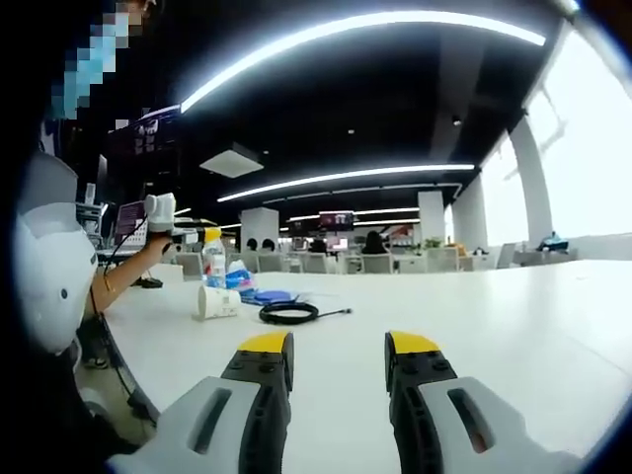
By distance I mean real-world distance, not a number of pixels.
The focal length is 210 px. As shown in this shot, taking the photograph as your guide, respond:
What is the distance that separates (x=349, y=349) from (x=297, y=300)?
1.096 ft

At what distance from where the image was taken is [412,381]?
0.06 m

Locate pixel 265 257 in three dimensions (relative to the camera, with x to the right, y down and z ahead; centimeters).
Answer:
(-113.3, 25.5, 329.1)

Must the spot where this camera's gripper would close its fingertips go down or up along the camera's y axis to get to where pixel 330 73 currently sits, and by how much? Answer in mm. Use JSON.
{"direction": "up", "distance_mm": 2075}

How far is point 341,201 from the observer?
5.36 m

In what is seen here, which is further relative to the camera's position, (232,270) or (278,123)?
(278,123)

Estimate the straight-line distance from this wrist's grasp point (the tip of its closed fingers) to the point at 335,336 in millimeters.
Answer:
220

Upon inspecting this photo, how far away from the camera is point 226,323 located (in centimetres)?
35.3

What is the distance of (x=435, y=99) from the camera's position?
7.272 feet

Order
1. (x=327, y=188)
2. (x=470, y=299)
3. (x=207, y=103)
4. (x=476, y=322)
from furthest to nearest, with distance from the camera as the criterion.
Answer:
(x=327, y=188)
(x=207, y=103)
(x=470, y=299)
(x=476, y=322)

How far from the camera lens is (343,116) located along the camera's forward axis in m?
2.78

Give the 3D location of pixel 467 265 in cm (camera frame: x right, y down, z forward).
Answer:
(198.7, 35.4, 269.8)

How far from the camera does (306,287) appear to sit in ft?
2.71

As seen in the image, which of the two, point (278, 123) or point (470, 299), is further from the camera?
point (278, 123)

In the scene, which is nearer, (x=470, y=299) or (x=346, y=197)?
(x=470, y=299)

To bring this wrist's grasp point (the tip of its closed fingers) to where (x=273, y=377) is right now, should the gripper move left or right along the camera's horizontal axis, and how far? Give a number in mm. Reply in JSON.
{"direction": "left", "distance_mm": 35}

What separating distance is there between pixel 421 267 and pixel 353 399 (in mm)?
3051

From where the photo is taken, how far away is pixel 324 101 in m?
2.45

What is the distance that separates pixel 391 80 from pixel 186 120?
300.8 cm

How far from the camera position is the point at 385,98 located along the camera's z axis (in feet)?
7.73

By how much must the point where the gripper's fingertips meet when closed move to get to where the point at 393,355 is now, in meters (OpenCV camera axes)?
(0.016, -0.003, -0.043)

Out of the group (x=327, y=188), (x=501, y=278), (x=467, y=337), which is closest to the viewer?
(x=467, y=337)

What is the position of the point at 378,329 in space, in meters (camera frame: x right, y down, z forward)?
(0.078, 0.156, 0.347)

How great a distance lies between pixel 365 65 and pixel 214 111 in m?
2.15

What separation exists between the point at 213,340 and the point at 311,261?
271.7cm

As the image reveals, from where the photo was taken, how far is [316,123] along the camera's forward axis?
9.645 feet

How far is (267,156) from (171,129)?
1989mm
